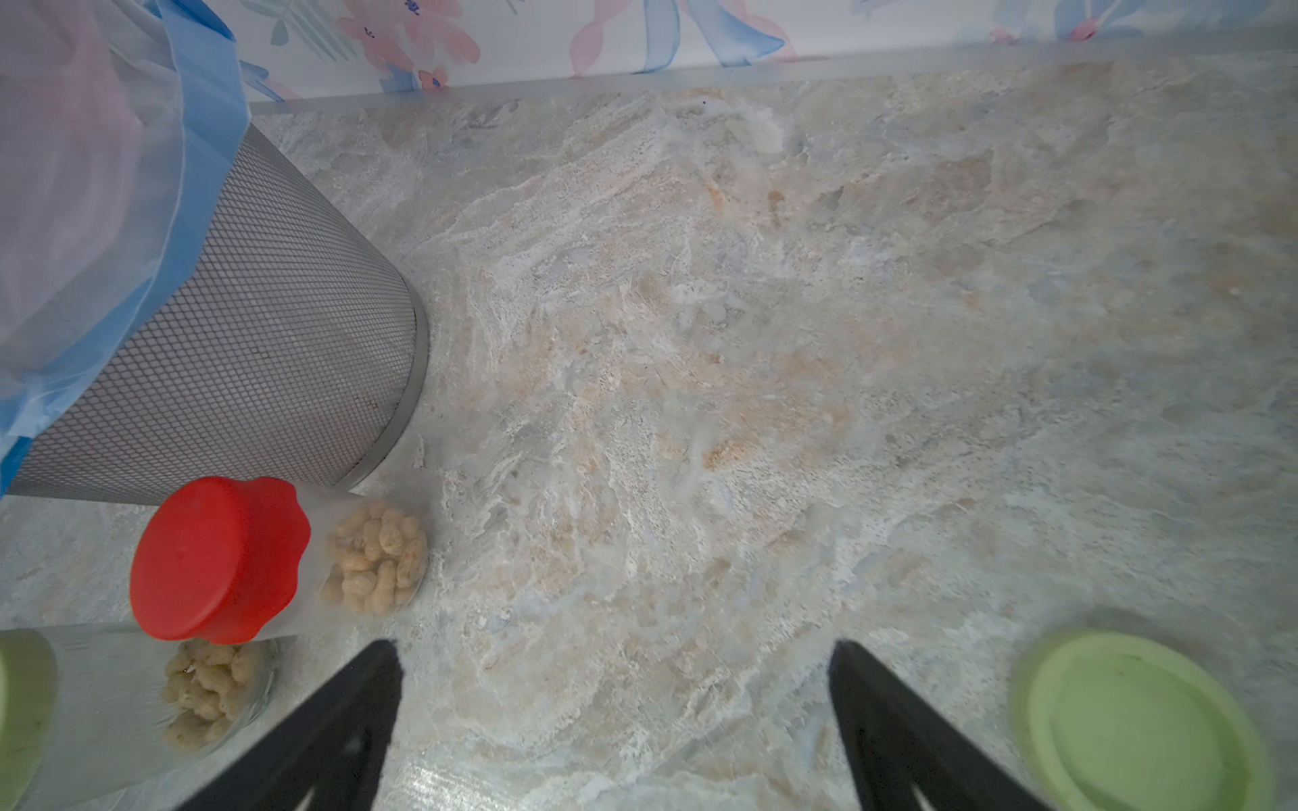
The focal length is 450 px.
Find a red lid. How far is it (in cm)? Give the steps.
Position in the image: (223, 542)
Edge pixels: (136, 552), (298, 564)
Apparent size = √((298 - 136)² + (564 - 552)²) = 162 px
Real size ≈ 7.0 cm
Depth = focal length × real size / apparent size = 450 × 7.0 / 162 = 19.4 cm
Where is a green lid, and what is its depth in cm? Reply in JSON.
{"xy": [1138, 736], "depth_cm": 19.9}
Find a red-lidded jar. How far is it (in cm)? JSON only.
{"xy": [263, 559], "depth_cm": 20.1}
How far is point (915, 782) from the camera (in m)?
0.07
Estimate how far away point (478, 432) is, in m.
0.33
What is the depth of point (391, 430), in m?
0.34
